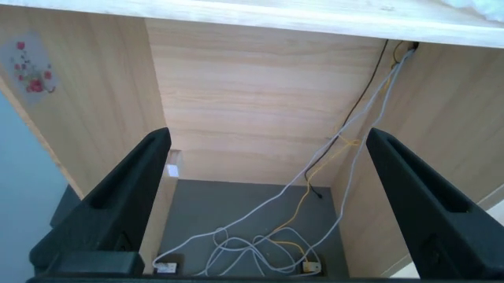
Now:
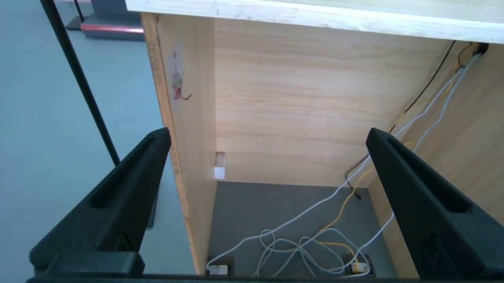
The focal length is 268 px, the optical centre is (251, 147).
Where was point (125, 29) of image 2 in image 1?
hidden
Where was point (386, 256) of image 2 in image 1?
[340, 256]
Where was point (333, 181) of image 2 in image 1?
[291, 180]
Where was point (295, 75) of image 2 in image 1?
[235, 72]
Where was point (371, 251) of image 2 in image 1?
[325, 251]
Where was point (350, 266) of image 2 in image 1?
[300, 265]
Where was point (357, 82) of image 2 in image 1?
[299, 78]
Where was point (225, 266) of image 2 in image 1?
[174, 264]
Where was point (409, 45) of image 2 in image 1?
[345, 41]
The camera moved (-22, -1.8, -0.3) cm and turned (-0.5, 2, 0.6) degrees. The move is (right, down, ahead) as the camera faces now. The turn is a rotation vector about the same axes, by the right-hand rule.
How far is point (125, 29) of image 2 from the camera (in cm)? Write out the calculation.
In image 1: hidden, so can't triangulate
Depth ≈ 201.0 cm
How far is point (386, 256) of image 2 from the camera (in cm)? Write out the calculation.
In image 1: (340, 256)
Lens distortion: small
Without the rotation = (340, 256) rotated by (0.5, -2, -0.6) degrees = (331, 251)
Shift in x = 331 - 386 = -55 px
Pixels from centre = 331 - 251 = 80 px
Depth = (focal length · move right - pixels from centre · move ahead) / shift = (268 · (-22) - 80 · (-0.3)) / (-55) = (-5896 - (-24)) / (-55) = -5872 / (-55) = 106.8 cm
